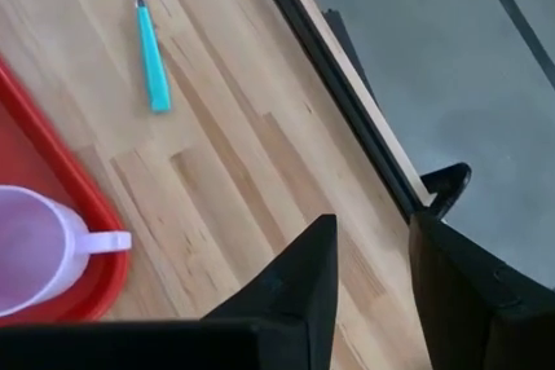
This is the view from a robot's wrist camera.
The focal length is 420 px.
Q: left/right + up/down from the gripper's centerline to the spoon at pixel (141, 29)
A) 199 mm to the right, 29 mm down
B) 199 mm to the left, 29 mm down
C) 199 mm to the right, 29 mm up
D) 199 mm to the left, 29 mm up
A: D) 199 mm to the left, 29 mm up
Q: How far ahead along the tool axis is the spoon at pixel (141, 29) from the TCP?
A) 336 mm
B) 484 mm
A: A) 336 mm
